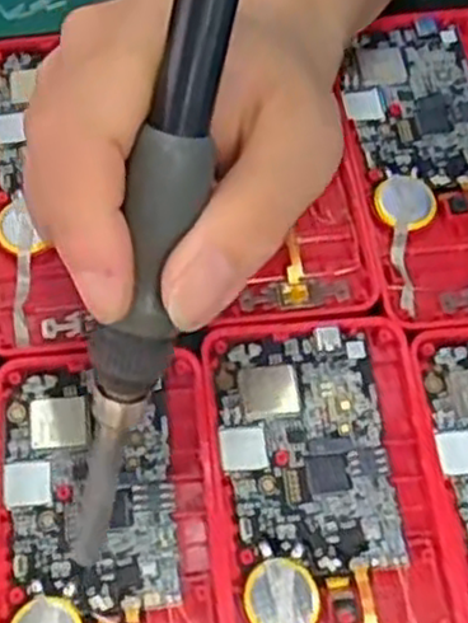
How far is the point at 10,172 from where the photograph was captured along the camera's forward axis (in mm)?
290

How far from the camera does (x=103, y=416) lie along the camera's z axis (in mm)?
262

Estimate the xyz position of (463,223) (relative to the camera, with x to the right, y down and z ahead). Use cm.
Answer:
(7.5, -3.0, 29.4)

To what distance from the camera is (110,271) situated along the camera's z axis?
179 millimetres

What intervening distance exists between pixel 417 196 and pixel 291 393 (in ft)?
0.265

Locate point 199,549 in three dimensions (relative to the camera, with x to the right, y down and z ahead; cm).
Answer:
(-1.0, 6.6, 25.6)

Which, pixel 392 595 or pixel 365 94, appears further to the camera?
pixel 365 94

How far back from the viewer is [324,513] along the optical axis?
25.6cm

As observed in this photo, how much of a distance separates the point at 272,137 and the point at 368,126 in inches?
4.61

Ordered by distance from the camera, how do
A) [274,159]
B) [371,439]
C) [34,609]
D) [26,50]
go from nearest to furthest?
[274,159] < [34,609] < [371,439] < [26,50]

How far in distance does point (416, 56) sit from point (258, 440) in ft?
0.506

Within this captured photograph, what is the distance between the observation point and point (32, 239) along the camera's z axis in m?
0.278

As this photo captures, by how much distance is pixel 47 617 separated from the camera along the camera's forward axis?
0.239 meters

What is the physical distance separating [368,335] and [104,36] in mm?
134

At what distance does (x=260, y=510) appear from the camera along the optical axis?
10.06 inches

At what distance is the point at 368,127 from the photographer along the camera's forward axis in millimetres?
305

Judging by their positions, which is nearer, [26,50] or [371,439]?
[371,439]

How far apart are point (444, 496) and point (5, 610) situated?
124 millimetres

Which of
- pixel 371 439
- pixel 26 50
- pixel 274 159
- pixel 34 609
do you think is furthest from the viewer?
pixel 26 50

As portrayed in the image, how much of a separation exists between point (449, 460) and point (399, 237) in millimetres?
72

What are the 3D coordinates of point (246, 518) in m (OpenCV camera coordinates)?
(0.003, 0.057, 0.254)

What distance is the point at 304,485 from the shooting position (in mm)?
260

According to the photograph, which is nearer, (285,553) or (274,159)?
(274,159)
